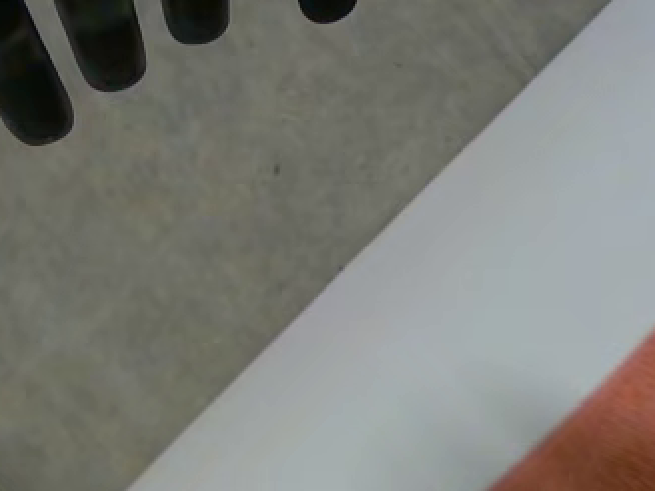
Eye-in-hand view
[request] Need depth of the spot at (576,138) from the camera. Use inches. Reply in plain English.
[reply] 19.8 in, roughly.
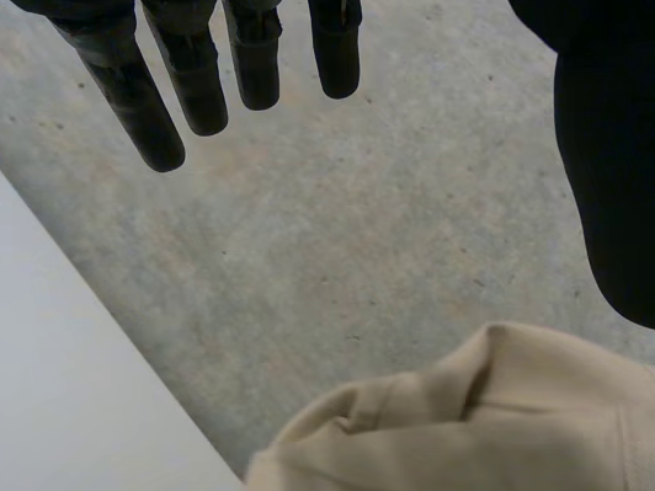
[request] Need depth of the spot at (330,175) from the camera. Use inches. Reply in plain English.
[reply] 18.6 in, roughly.
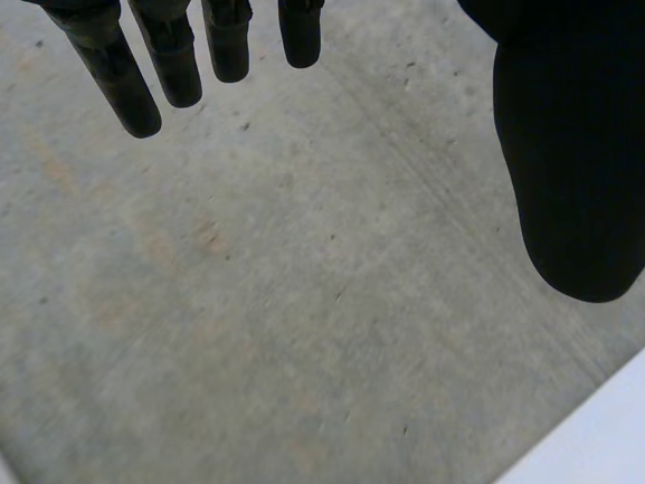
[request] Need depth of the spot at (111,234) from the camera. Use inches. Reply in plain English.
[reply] 19.2 in, roughly.
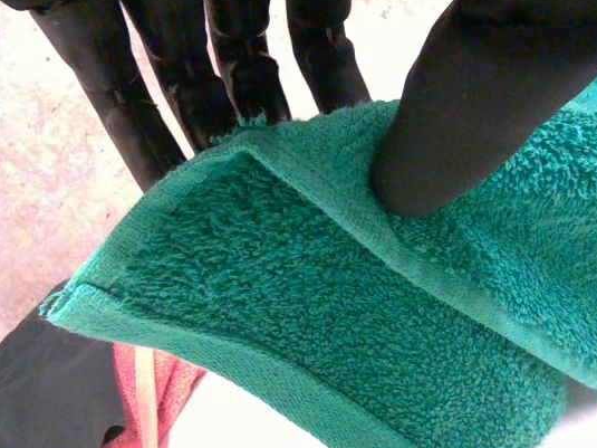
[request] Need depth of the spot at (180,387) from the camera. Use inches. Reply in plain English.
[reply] 13.4 in, roughly.
